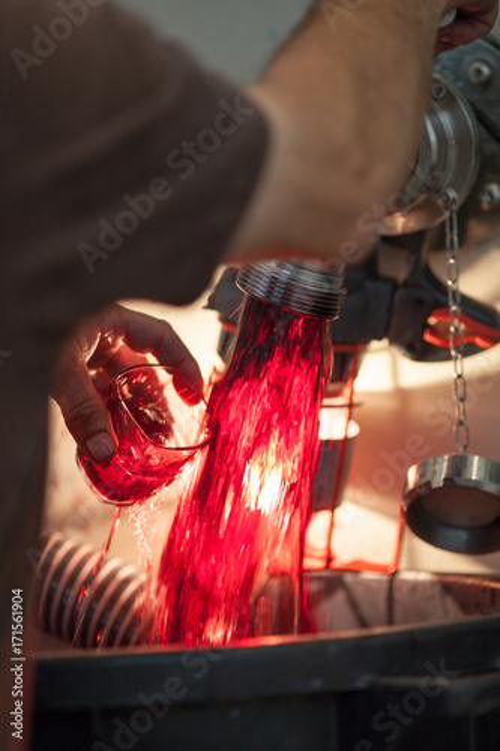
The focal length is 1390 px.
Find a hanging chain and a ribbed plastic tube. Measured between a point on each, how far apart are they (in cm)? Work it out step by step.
Hanging chain: pixel (455, 319), depth ≈ 116.0 cm
Ribbed plastic tube: pixel (87, 597), depth ≈ 109.5 cm
Offset across the image ≈ 37.3 cm
Depth offset = 116.0 - 109.5 = 6.5 cm
Distance = sqrt(offset across the image^2 + depth offset^2) = sqrt(37.3^2 + 6.5^2) = 37.9 cm
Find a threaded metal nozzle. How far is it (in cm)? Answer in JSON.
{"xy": [296, 287], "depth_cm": 92.3}
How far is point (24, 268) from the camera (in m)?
0.668
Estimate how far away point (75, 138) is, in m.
0.660
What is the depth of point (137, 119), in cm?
65.8
